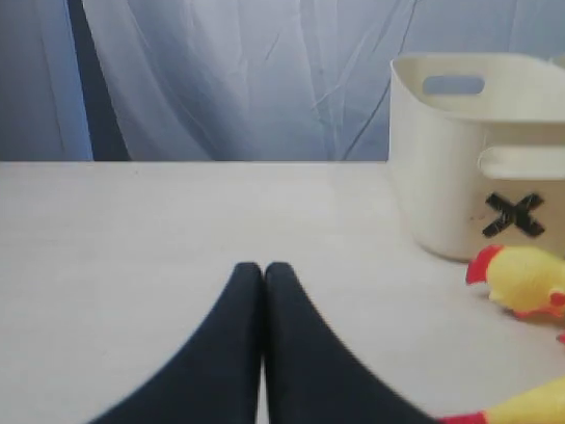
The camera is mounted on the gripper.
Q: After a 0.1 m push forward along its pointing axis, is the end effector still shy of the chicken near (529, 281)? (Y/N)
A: Y
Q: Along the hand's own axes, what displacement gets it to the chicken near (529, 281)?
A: right: 0.206 m, then down: 0.155 m, then forward: 0.241 m
